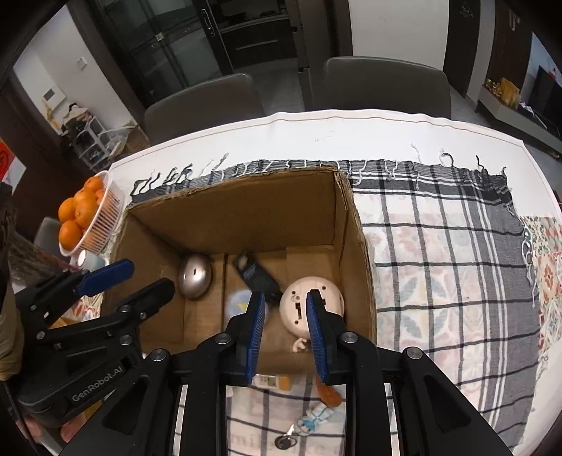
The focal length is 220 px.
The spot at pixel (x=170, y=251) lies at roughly 11 inches from the camera.
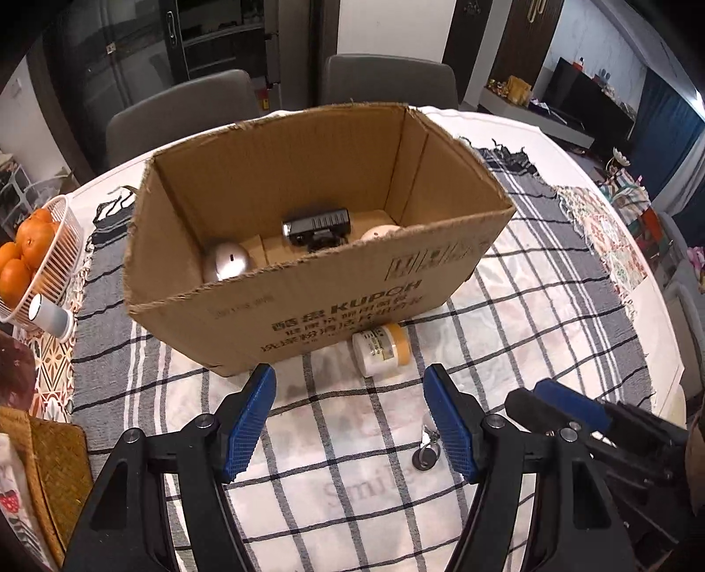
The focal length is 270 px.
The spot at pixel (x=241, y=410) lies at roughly 3 inches from the camera.
